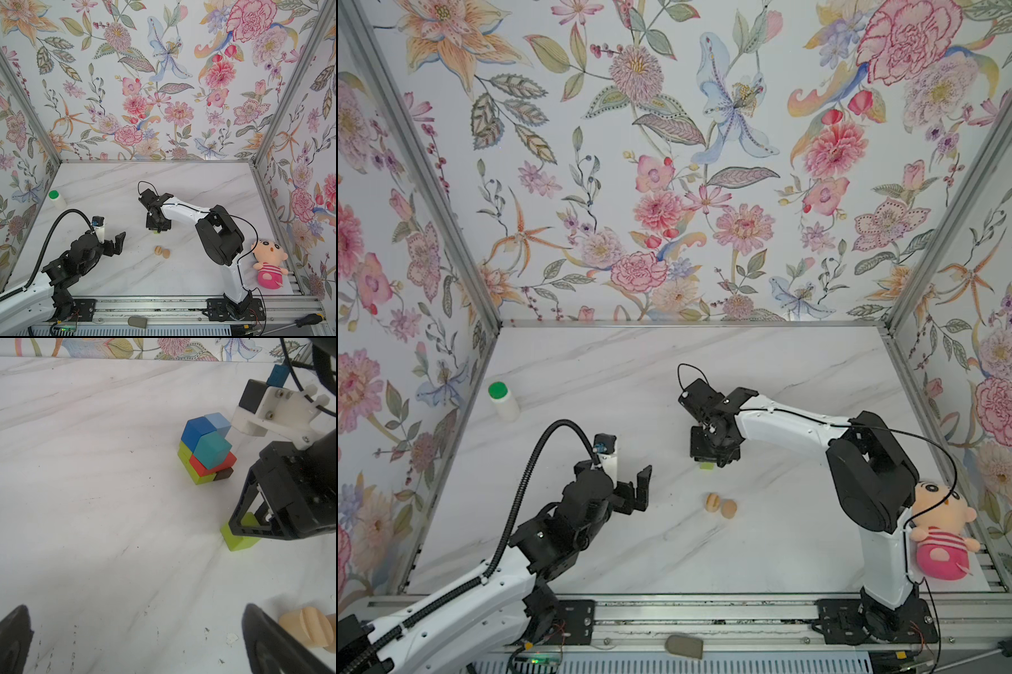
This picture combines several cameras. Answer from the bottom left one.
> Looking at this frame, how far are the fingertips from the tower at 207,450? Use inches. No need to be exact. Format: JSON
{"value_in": 9}
